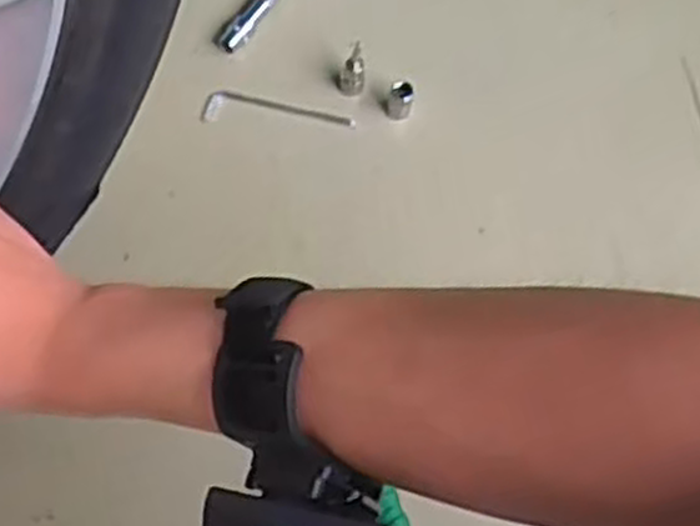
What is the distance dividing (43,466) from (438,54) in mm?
401

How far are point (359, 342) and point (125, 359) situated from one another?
0.291ft

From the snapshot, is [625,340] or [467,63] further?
[467,63]

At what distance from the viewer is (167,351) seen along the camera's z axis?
330 millimetres

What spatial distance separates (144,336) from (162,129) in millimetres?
368

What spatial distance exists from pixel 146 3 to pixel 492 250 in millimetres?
343

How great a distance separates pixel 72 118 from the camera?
0.416 metres

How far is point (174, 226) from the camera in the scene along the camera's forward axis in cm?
66.8

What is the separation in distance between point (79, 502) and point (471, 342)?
36.7 centimetres

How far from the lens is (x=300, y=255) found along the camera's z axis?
0.683 meters

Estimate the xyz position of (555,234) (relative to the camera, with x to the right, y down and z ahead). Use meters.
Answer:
(0.138, -0.019, 0.678)

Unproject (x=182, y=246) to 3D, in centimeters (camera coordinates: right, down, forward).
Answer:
(-11.6, -1.1, 66.1)

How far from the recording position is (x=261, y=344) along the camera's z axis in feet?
1.019

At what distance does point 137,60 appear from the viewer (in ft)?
1.399

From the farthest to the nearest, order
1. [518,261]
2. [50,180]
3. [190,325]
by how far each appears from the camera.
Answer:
[518,261]
[50,180]
[190,325]

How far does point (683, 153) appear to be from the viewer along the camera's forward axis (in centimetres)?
68.6

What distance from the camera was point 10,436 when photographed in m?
0.575

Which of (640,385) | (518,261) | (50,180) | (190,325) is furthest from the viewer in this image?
(518,261)

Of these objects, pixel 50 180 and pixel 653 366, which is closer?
pixel 653 366

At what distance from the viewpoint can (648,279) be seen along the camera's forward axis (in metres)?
0.684

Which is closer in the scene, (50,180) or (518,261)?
(50,180)

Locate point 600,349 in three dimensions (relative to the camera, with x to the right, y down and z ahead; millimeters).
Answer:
(68, 24, 272)

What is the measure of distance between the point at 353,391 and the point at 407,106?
1.411 feet
